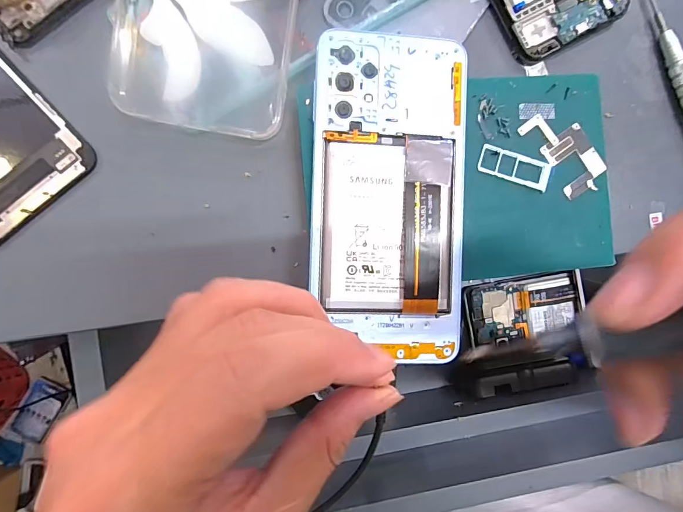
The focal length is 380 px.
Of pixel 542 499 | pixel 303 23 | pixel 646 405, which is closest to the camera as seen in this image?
pixel 646 405

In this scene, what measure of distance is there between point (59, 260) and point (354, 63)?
0.596 ft

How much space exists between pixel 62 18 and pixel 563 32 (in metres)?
0.268

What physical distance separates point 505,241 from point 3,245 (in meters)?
0.255

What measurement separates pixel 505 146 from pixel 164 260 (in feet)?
0.630

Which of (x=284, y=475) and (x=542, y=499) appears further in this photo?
(x=542, y=499)

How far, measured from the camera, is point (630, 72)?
0.219m

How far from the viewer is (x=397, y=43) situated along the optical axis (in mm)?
190

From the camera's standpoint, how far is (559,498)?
0.891 ft

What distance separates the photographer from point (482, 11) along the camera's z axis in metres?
0.216

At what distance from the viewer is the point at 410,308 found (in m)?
0.187

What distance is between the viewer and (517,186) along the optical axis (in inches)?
7.84

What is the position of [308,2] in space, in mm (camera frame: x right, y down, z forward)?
(-17, -139, 212)

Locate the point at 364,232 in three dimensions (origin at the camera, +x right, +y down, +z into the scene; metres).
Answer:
(0.012, -0.011, 0.189)

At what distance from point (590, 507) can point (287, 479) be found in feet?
0.819

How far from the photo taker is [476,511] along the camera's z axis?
28.5cm

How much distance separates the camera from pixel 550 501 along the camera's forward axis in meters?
0.272

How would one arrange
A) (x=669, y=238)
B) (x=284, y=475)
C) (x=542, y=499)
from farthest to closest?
(x=542, y=499), (x=284, y=475), (x=669, y=238)

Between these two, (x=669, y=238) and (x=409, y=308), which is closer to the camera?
(x=669, y=238)

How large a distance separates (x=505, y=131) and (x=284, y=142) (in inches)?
4.69

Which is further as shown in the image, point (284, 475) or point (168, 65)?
point (168, 65)

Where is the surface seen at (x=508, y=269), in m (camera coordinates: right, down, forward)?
(0.086, 0.007, 0.190)

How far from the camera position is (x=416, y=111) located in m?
0.190
